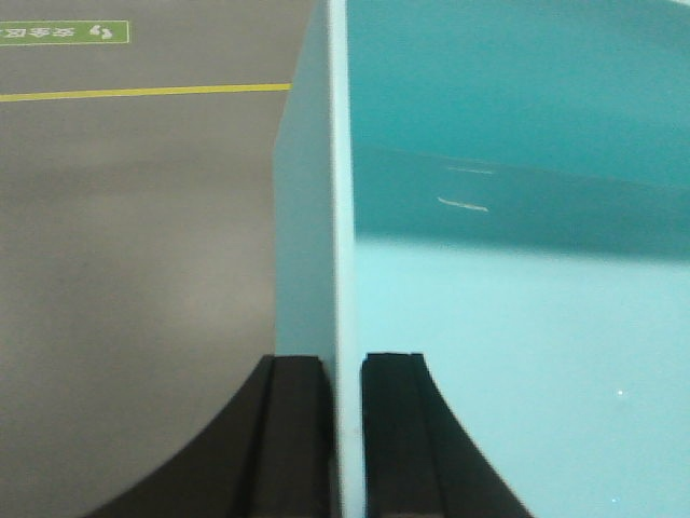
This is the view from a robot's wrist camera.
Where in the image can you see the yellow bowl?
no yellow bowl in this image
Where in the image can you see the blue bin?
x=516, y=355
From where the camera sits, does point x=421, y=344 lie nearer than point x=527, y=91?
yes
